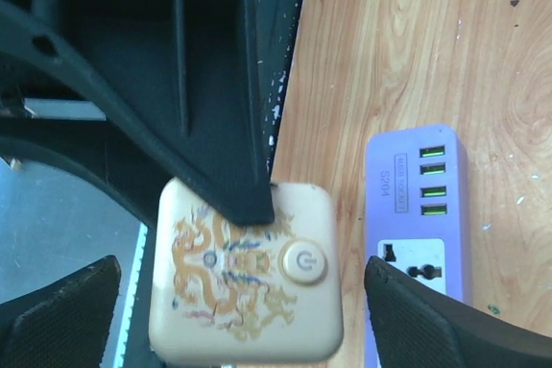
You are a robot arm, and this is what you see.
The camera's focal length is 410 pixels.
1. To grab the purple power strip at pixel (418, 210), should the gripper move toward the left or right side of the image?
Right.
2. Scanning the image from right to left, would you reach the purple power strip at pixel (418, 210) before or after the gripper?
Before.
